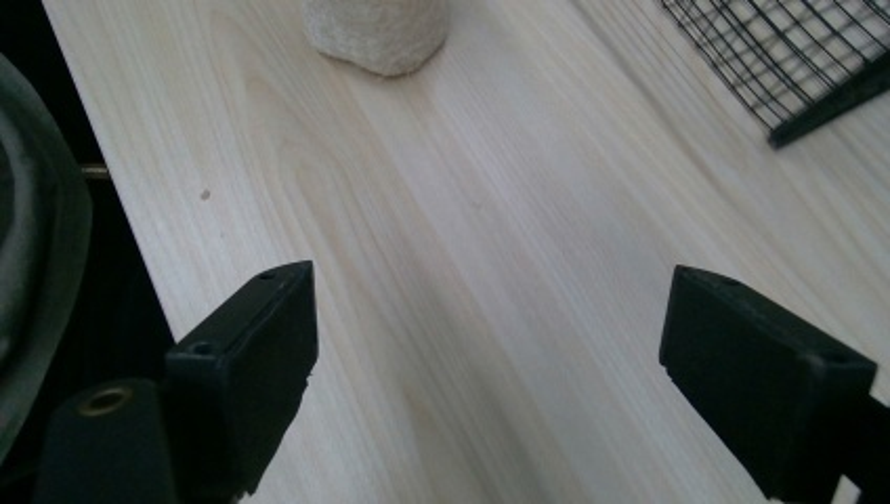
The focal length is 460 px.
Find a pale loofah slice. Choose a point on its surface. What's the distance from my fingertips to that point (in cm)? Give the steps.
Where the fingertips would meet: pixel (480, 278), depth ≈ 11.2 cm
Pale loofah slice: pixel (380, 34), depth ≈ 18.5 cm
Forward = object depth - fingertip depth = 18.5 - 11.2 = 7.3 cm
Right of the fingertips ≈ -3.5 cm
Down from the fingertips ≈ -9.5 cm
Straight-line distance = √(forward² + right² + down²) = √(7.3² + (-3.5)² + (-9.5)²) = 12.5 cm
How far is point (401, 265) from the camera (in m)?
0.18
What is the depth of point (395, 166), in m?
0.19
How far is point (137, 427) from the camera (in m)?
0.06
